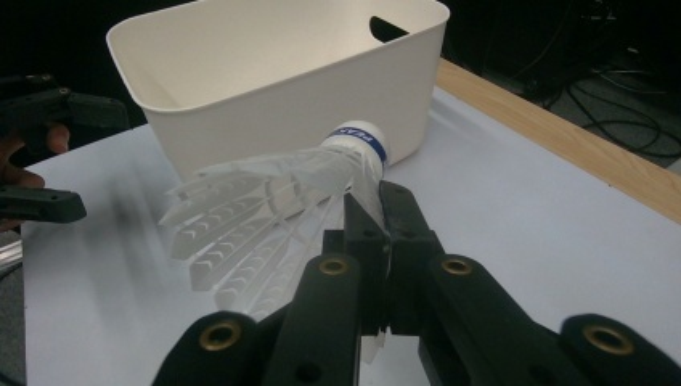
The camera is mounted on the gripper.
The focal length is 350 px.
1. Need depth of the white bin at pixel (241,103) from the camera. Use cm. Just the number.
21.8
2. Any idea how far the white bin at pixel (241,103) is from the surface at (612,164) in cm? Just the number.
41.0
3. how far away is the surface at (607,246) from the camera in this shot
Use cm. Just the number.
29.8
